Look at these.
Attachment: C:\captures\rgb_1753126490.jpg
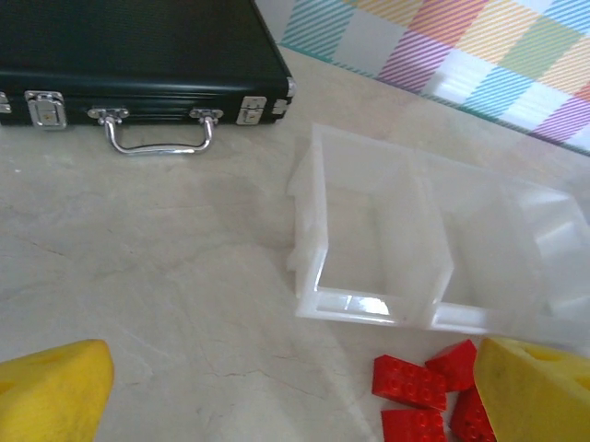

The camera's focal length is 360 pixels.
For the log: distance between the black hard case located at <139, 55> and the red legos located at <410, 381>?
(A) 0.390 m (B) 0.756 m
A
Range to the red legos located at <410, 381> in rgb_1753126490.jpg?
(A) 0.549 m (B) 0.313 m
B
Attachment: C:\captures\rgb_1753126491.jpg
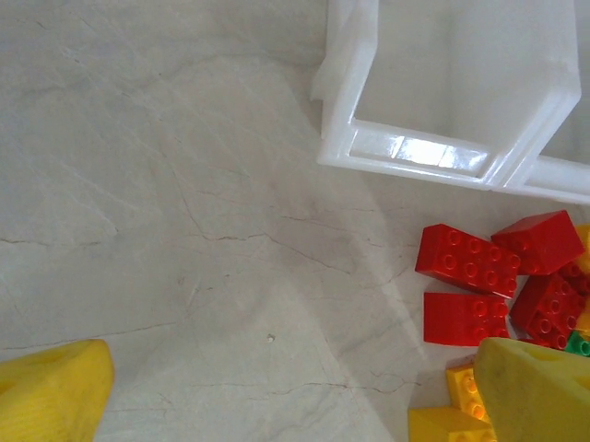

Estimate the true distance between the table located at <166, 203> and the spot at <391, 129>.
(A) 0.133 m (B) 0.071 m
A
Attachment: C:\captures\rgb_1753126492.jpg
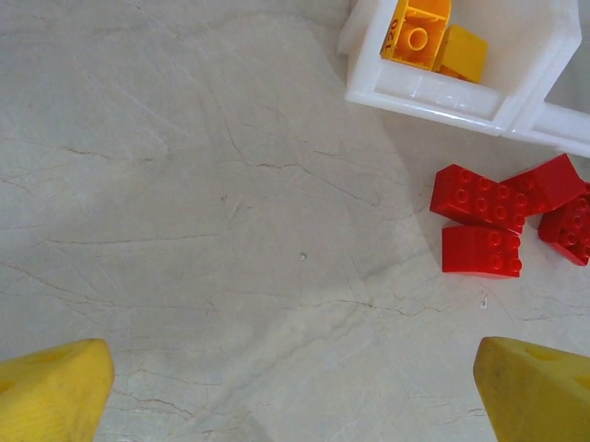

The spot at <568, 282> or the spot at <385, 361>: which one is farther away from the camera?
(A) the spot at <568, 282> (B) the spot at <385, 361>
A
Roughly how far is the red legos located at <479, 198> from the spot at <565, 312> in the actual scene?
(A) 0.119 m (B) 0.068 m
A
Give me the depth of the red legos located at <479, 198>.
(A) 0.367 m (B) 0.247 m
B
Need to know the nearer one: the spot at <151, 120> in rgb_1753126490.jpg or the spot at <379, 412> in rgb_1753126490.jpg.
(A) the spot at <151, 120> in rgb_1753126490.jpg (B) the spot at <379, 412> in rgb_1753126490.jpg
B
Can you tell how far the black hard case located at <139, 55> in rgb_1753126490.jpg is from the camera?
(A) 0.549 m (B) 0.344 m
B
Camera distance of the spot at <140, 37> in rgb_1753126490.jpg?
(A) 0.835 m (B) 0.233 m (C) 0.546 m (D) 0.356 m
D
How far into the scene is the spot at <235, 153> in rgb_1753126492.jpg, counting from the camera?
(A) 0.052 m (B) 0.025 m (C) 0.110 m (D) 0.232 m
D
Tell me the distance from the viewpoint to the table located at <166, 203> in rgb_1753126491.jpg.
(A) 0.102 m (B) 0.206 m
B
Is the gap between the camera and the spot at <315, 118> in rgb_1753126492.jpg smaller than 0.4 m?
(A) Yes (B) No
A
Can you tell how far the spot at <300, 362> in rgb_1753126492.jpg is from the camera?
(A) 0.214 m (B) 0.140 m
A
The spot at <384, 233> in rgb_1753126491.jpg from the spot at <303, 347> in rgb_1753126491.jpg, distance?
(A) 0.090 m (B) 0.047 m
A
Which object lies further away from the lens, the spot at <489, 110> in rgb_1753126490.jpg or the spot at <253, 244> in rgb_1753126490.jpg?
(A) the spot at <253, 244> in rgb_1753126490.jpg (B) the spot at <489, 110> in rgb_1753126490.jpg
B
